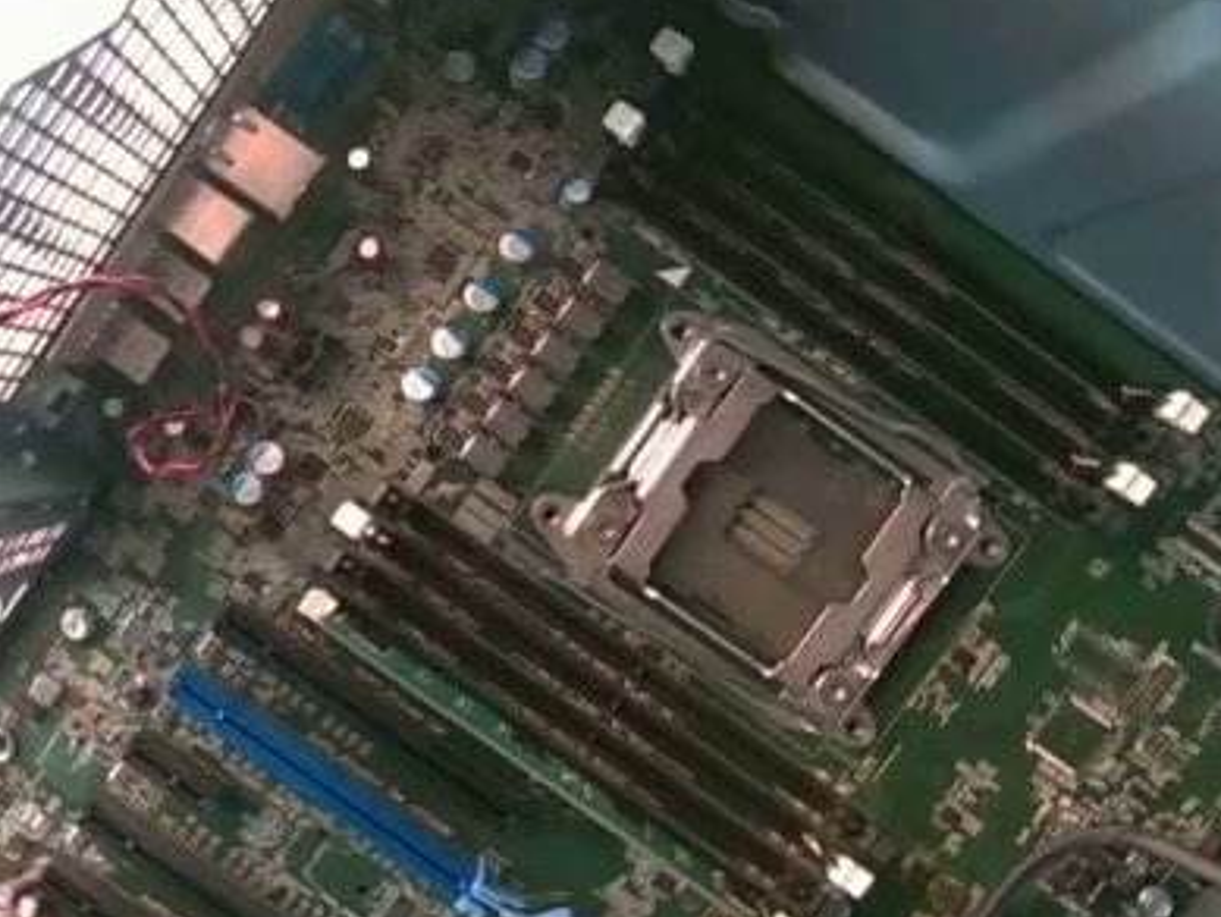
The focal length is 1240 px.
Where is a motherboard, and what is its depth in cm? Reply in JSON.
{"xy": [688, 557], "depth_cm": 31.2}
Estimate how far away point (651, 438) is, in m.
0.31
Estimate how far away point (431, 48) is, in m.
0.31
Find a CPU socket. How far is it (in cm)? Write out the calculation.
Location: (779, 526)
Opposite edges: (642, 423), (915, 624)
Apparent span = sqrt((915 - 642)^2 + (624 - 423)^2) = 339 px
Physical span: about 8.4 cm
Distance from the camera = focal length * physical span / apparent span = 1240 * 8.4 / 339 = 30.7 cm
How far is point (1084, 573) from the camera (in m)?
0.31
